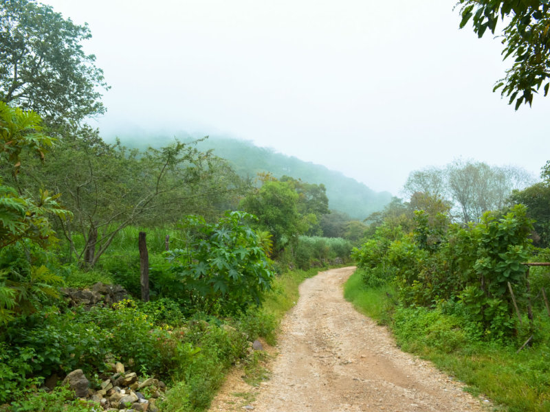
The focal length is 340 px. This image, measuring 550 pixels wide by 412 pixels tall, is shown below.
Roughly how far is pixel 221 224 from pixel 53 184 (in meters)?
3.64

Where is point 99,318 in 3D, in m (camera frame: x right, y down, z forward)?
(-2.57, 1.65, 4.95)

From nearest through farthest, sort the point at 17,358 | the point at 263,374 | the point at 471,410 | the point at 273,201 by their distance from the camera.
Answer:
the point at 17,358 → the point at 471,410 → the point at 263,374 → the point at 273,201

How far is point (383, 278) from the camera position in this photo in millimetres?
14453

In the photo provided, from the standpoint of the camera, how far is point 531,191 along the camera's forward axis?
67.4ft

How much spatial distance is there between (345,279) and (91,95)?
17364 millimetres

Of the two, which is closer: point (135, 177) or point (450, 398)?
point (450, 398)

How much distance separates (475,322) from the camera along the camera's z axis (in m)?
6.95

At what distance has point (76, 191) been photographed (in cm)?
750

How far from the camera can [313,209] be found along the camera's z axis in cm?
5028

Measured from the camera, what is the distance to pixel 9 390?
3.24m

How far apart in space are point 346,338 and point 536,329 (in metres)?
4.05

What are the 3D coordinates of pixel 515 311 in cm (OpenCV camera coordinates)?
(459, 201, 643)

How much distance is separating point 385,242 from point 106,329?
13.0 m

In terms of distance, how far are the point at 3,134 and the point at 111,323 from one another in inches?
115

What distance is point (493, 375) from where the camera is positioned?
16.8 ft

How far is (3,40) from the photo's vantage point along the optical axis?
11.9m

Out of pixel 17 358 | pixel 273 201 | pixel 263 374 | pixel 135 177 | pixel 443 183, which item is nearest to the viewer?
pixel 17 358

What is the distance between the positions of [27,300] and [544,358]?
7258 millimetres

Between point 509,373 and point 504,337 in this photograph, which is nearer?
point 509,373

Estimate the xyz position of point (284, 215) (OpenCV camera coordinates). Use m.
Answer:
(0.71, 0.66, 23.95)

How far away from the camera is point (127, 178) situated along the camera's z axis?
855 cm

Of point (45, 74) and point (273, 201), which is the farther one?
point (273, 201)
